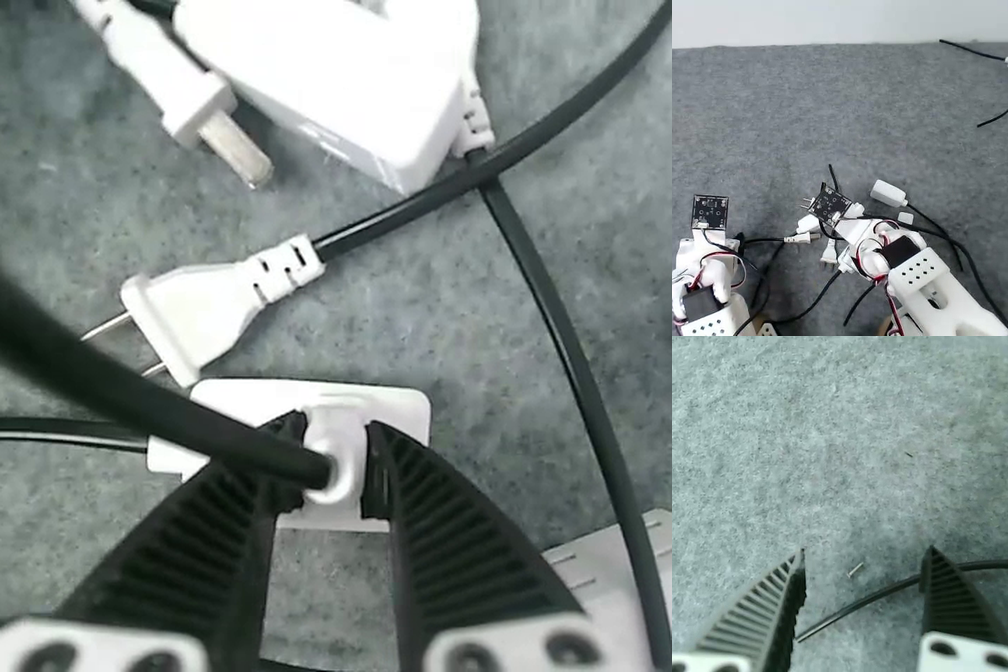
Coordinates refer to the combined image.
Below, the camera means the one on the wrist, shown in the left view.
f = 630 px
The range from the camera to the spot at x=368, y=318 is 14.3 cm.
The estimated depth of the flat white plug at x=393, y=408 from the camera is 14.5 cm.
The depth offset of the spot at x=642, y=154 relative to the spot at x=554, y=633 is 6.6 cm.
The distance between the camera and the loose white two-prong plug at x=199, y=317 comes out to 13.6 cm.
The distance from the camera to the spot at x=372, y=600 is 15.3 cm.
Of the pair the spot at x=303, y=33 and the spot at x=90, y=71, the one farther out is the spot at x=90, y=71.
